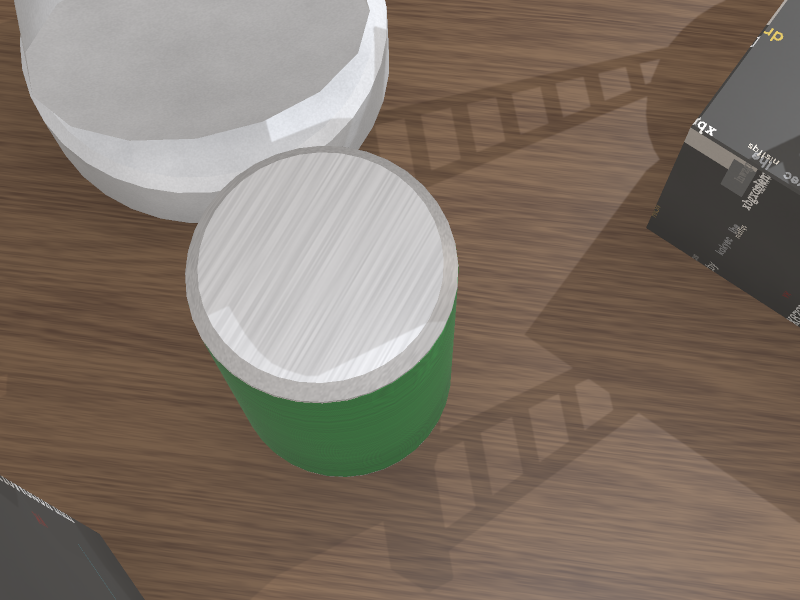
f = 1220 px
Q: The can at (329, 306) is how far from the camera? No need to be exact.
A: 32 centimetres
Q: Depth to the spot at pixel (229, 118), please. No need to be exact.
A: 40 centimetres
Q: Where along the depth axis is the spot at pixel (690, 537), counting from the camera? No need to be exact.
A: 41 centimetres
Q: Of the spot at pixel (64, 103) and the spot at pixel (697, 18), is the latter farther from the camera?
A: yes
Q: Distance of the spot at pixel (740, 93) from camera < 50 centimetres?
A: yes
Q: what depth is the spot at pixel (173, 16) at
No need to be exact.
A: 34 centimetres
Q: Please estimate how far the can at (329, 306) lies from the spot at pixel (64, 103). No need to be exact.
A: 11 centimetres
Q: is the spot at pixel (403, 35) further away than 37 centimetres from cam
A: yes
